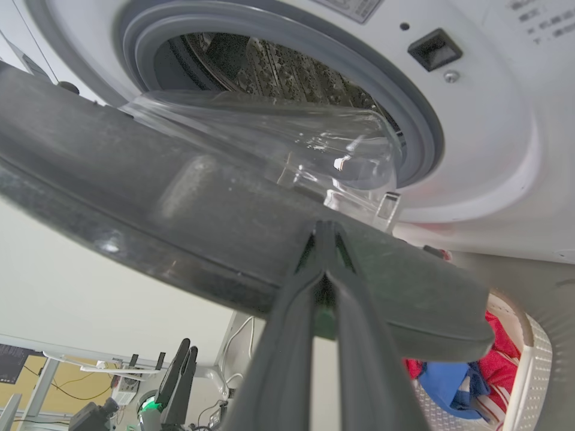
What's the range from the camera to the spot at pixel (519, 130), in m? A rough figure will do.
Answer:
0.19 meters
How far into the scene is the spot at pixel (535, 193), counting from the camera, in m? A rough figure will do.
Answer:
0.23 meters
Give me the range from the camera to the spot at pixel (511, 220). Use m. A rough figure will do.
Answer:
0.31 meters
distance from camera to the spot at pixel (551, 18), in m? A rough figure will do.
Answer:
0.10 meters
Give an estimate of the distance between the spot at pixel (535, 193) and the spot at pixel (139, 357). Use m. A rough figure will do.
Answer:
1.29 meters
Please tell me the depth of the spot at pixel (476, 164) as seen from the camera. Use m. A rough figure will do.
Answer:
0.26 meters
